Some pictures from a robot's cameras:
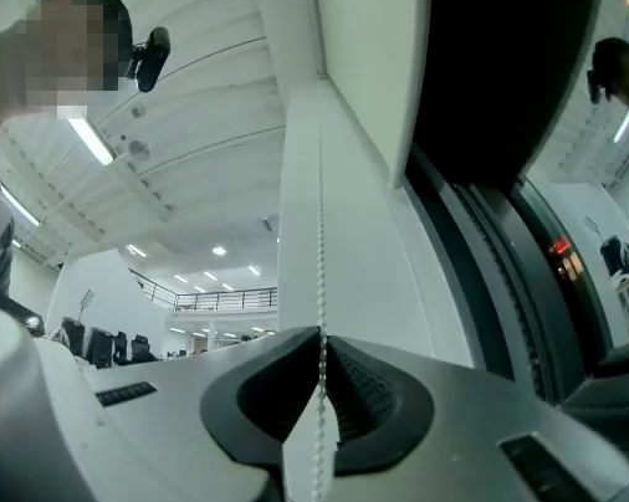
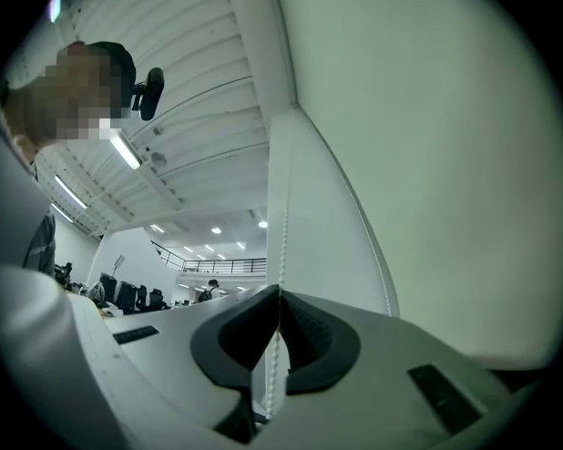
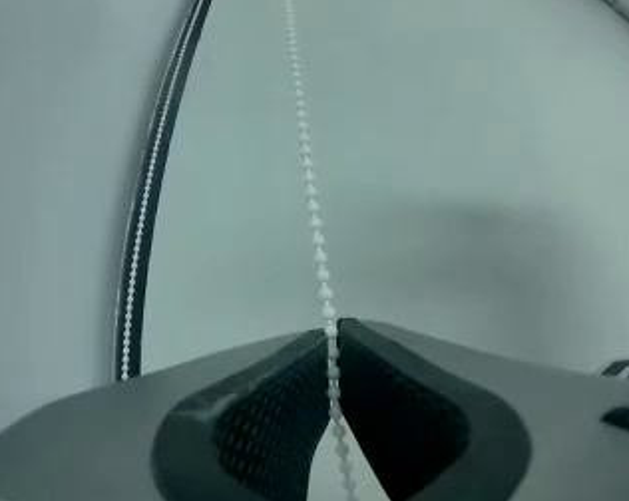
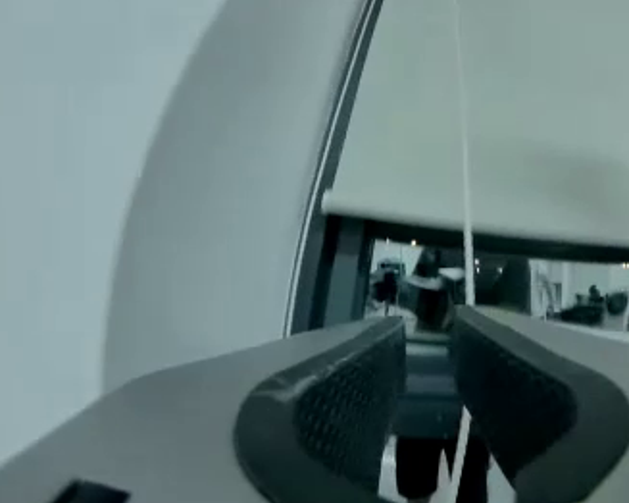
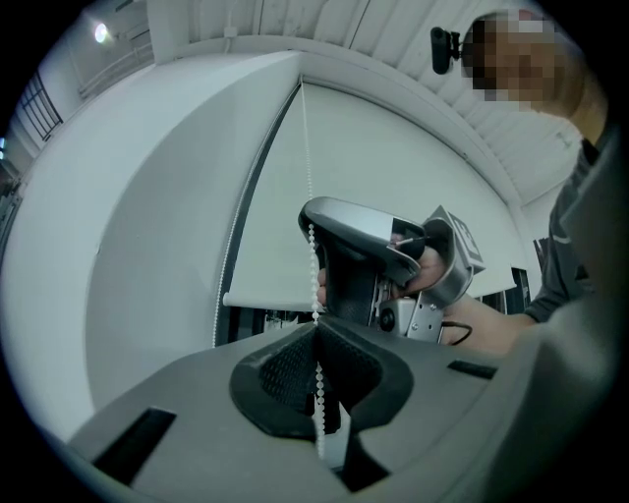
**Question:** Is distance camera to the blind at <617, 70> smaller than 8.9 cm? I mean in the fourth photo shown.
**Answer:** no

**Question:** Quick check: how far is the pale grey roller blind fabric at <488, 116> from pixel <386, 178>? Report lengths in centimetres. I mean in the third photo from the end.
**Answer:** 17.5 cm

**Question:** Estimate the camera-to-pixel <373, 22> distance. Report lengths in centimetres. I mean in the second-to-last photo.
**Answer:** 31.4 cm

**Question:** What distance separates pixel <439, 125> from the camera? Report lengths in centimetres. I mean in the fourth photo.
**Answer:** 28.1 cm

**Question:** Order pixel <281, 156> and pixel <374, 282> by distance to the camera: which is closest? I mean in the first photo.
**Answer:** pixel <374, 282>

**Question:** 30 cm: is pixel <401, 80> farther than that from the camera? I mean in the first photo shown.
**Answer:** no

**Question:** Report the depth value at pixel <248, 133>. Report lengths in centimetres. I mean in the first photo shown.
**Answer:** 132.0 cm

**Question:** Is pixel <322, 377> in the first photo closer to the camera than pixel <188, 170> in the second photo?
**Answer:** yes

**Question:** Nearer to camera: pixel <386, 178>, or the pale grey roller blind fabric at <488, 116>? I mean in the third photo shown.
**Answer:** pixel <386, 178>

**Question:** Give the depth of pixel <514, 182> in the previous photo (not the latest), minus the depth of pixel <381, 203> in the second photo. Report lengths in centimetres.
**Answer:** 6.7 cm

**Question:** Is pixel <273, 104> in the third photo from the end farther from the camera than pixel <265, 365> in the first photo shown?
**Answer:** yes

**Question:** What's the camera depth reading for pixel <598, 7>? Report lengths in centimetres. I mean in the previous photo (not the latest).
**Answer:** 21.1 cm

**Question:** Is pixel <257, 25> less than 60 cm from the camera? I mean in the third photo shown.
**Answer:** yes

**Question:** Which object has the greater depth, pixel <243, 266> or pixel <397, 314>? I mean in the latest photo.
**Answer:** pixel <243, 266>

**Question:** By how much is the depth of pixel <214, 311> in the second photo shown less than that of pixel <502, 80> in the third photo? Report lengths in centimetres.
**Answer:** 25.5 cm

